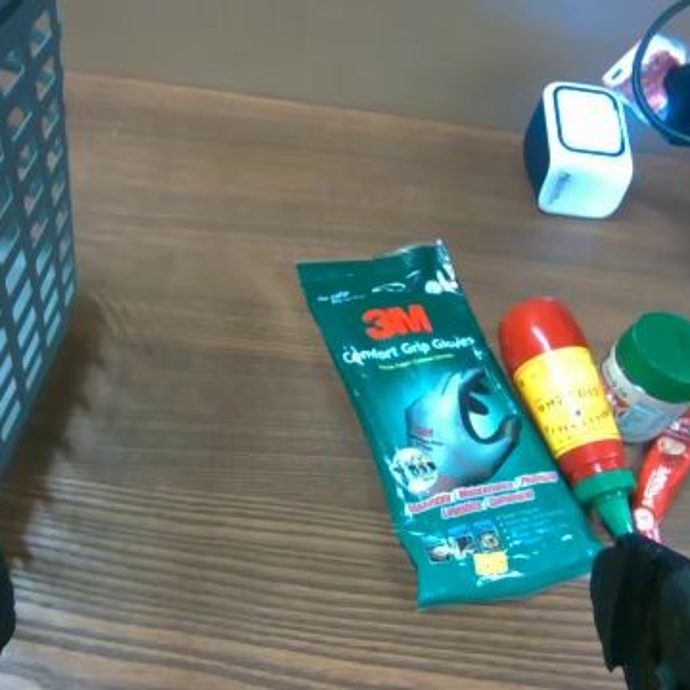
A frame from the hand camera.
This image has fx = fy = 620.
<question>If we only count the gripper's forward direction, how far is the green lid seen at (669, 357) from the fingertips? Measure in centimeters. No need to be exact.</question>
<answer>31</answer>
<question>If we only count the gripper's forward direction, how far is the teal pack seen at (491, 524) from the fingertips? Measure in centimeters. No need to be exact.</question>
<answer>23</answer>
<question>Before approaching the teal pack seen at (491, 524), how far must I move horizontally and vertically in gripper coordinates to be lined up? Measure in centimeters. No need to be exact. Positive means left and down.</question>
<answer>-11, 20</answer>
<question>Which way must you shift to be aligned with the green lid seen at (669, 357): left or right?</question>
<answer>right</answer>
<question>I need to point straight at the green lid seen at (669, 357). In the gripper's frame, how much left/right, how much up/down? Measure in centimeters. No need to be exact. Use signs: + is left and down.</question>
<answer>-24, 12</answer>
